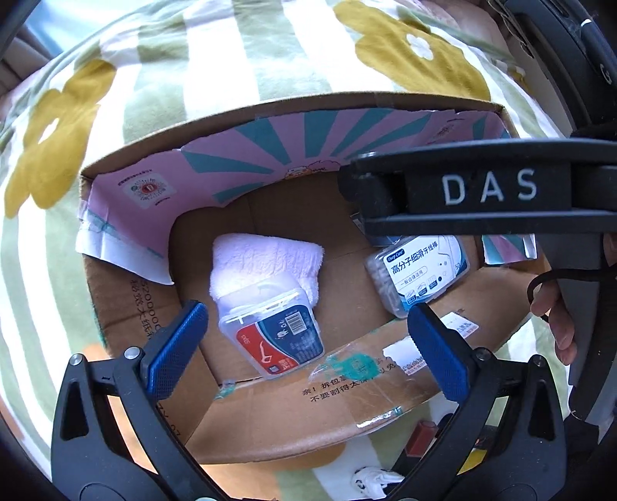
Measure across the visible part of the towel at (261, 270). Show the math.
True size ≈ 7.3 cm
Endpoints: (213, 266), (317, 275)
Apparent size = √((317 − 213)² + (275 − 266)²) = 104 px
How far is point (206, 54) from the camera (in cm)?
21.1
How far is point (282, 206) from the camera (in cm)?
19.0
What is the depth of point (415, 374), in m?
0.114
